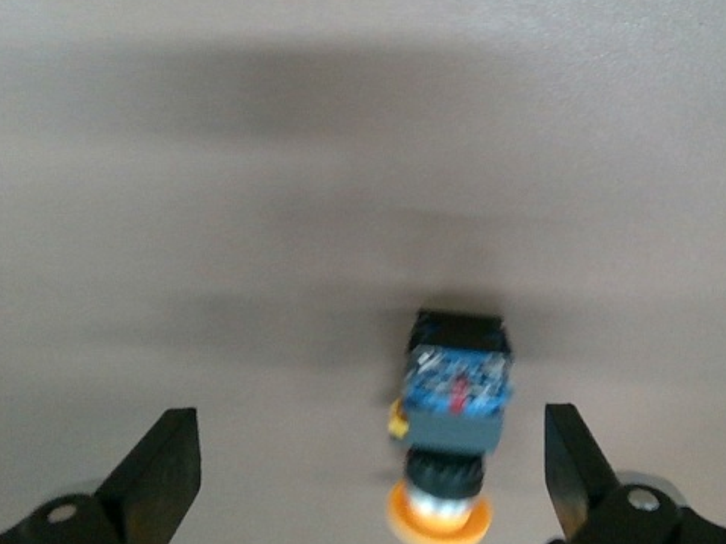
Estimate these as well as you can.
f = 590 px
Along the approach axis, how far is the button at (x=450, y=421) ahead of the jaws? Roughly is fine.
about 1 in

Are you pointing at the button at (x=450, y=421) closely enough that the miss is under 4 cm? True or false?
true

